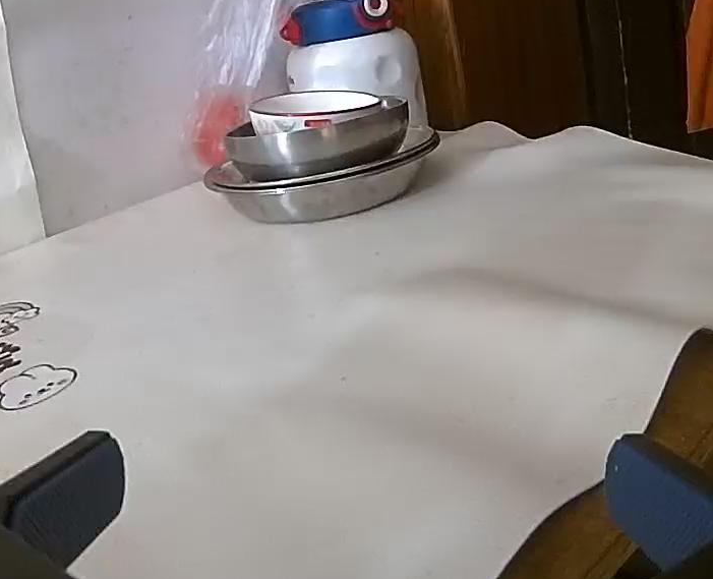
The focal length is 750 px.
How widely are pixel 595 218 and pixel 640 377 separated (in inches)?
7.06

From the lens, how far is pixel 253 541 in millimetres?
212

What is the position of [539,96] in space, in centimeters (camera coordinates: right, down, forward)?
(18.7, -19.7, 73.7)

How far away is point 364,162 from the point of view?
0.471m

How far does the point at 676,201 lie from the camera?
1.312 ft

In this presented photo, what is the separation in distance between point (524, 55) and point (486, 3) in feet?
0.245

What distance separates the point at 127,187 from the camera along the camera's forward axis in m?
0.616

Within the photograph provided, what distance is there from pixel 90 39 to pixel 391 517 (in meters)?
0.500

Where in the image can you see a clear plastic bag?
(255, 9)

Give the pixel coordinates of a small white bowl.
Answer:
(313,108)

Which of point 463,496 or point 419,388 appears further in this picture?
point 419,388

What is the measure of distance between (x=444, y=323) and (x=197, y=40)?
43.0 centimetres

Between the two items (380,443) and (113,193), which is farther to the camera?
(113,193)

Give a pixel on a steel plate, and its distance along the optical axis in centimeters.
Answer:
(321, 192), 46.7 centimeters

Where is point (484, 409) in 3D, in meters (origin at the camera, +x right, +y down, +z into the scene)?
(0.044, 0.041, 0.255)

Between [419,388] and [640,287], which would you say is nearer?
[419,388]

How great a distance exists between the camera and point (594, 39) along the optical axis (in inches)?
30.38

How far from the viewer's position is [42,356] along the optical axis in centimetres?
36.1

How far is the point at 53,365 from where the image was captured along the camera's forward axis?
0.348 m

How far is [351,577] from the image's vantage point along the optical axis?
0.193 meters
